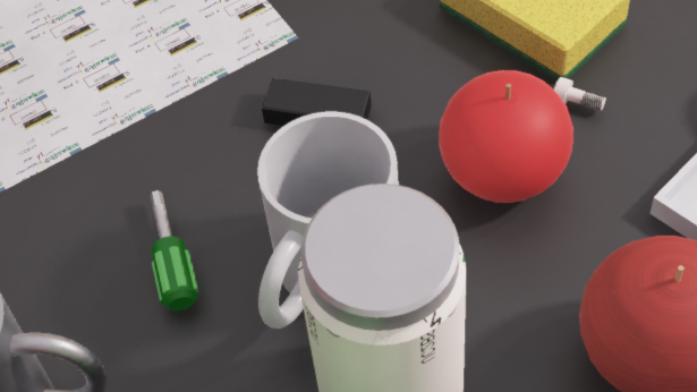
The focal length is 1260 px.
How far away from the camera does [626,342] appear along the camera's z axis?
58.2 cm

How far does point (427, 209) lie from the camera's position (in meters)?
0.536

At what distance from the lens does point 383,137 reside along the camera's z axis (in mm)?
628

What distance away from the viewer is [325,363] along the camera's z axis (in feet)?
1.844

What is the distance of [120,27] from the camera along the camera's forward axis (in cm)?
79.7

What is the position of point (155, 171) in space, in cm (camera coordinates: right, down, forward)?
(-11.2, -1.4, 73.0)

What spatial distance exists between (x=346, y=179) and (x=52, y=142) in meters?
0.188

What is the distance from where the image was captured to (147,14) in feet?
2.632

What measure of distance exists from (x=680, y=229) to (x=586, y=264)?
0.054 m

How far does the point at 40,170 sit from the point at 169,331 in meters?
0.139

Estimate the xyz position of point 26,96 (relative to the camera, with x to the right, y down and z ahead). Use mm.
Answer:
(-197, -61, 769)

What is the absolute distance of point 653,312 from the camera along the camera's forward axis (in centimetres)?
57.7

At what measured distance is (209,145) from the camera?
739mm

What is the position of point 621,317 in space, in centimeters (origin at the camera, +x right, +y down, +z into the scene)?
(12.5, 5.6, 58.4)

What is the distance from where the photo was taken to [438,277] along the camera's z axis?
1.694 ft
